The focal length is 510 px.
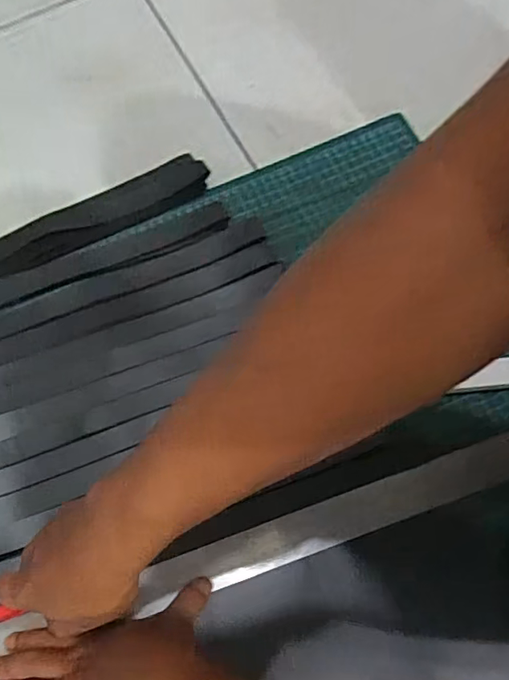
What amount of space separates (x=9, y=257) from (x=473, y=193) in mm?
416

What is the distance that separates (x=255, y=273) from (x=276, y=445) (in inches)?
12.18

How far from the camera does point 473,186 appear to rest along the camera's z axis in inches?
8.88

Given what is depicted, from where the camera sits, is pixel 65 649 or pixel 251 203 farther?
pixel 251 203

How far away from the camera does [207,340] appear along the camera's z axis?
495 millimetres

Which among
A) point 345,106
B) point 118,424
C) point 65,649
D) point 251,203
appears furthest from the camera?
point 345,106

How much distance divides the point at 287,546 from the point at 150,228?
0.331 m

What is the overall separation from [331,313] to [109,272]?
1.087ft

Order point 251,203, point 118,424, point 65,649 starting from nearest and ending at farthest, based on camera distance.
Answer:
point 65,649, point 118,424, point 251,203

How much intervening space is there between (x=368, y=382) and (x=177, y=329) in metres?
0.287

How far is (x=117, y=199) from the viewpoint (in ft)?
1.850

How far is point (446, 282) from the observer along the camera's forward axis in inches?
9.16

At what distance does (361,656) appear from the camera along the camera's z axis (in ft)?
1.244

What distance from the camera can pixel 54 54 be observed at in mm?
627

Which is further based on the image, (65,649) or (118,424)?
(118,424)

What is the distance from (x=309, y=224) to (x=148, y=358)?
0.672ft

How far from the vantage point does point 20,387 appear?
0.438 metres

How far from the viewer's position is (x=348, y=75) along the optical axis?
69.6 cm

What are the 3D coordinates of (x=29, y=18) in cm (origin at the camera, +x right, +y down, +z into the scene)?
(-25.5, -32.5, 65.6)

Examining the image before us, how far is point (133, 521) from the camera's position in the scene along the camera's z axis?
249 millimetres

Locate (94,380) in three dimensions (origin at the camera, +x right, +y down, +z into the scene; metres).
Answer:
(-0.145, 0.038, 0.457)

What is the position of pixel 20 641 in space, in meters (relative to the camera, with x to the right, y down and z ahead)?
(-0.177, 0.225, 0.321)

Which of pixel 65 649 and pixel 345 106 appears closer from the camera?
pixel 65 649
